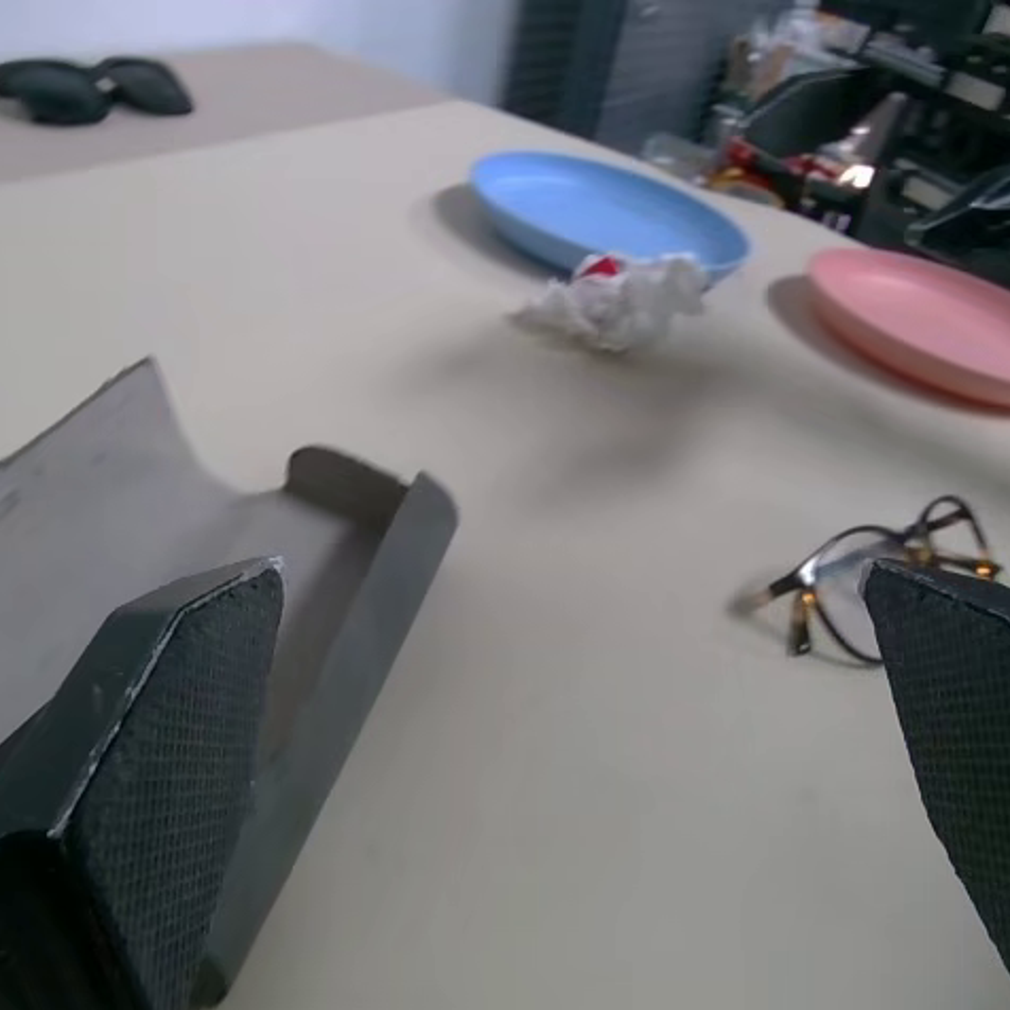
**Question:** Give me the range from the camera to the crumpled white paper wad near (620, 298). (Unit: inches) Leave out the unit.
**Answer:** 16.4

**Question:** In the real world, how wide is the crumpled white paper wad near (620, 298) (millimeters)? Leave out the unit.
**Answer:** 47

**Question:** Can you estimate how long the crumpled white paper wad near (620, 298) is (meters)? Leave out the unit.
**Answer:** 0.085

